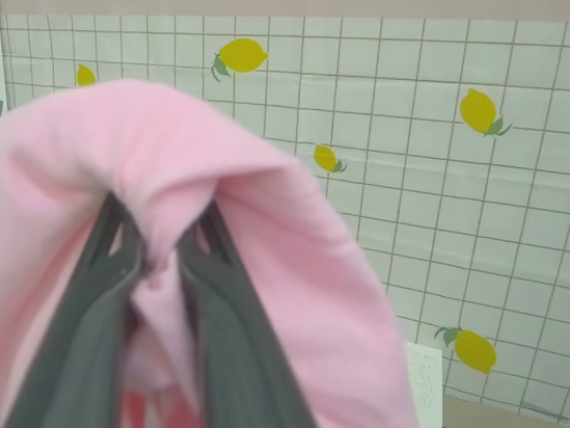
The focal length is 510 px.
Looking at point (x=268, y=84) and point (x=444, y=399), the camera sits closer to point (x=268, y=84).
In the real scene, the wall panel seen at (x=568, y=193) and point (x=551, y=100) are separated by 120 millimeters, point to point.
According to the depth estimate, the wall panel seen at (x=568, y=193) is 724 millimeters from the camera.
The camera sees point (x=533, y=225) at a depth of 750 millimeters.
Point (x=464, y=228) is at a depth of 771 millimeters.
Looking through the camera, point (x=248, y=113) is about 758 millimeters away.
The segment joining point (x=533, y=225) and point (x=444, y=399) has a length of 301 millimeters.
